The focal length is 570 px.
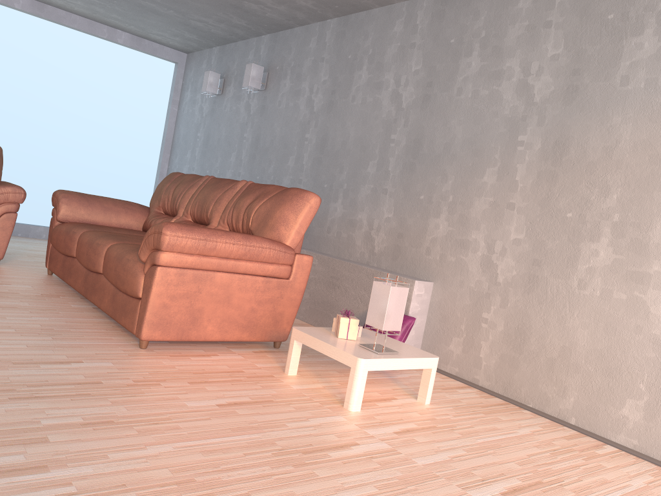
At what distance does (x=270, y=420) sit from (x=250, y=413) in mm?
96

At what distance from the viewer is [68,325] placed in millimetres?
3059

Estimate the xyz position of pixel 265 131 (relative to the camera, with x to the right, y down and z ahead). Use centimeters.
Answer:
(-62, -111, 544)

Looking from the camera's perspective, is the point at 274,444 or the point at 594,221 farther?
the point at 594,221

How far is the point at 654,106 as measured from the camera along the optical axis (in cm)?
276

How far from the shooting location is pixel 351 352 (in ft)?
8.53

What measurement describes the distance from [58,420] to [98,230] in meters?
2.23

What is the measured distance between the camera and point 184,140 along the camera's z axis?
6805 millimetres

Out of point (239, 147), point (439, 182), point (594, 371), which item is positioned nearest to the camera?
point (594, 371)

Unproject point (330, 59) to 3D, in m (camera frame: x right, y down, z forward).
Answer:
(0.00, -1.57, 4.79)

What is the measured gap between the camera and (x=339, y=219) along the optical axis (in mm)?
4467

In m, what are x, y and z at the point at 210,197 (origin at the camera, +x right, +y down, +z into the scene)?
(-0.83, -0.35, 3.96)

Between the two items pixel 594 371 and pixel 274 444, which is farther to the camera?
pixel 594 371

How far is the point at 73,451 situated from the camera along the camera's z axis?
1.70 m

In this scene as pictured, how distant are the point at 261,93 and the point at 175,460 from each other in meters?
4.40

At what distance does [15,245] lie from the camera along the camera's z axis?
5.50 metres

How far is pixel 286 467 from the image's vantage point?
1857mm

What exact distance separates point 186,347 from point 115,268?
23.2 inches

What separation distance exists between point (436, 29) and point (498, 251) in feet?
5.37

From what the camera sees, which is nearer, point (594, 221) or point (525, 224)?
point (594, 221)

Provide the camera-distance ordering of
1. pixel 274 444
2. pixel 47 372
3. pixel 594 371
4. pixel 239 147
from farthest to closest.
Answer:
pixel 239 147, pixel 594 371, pixel 47 372, pixel 274 444

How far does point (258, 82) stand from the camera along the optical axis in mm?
5484

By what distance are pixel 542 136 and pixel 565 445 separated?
1.64 metres
